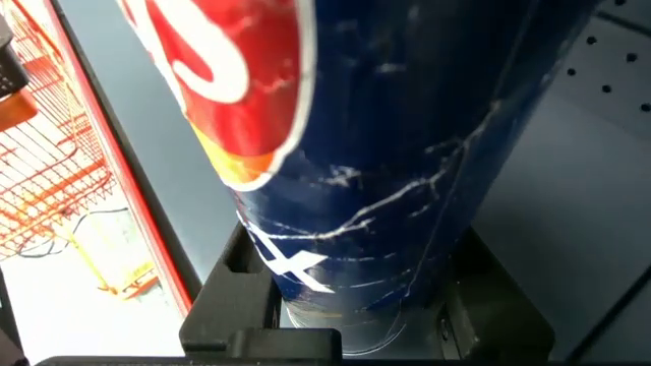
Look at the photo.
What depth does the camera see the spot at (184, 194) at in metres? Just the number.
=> 0.237
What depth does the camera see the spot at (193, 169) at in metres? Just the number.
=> 0.251
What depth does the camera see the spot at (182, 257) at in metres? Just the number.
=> 0.209
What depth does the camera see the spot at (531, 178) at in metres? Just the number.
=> 0.225
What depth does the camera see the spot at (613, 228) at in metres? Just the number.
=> 0.202
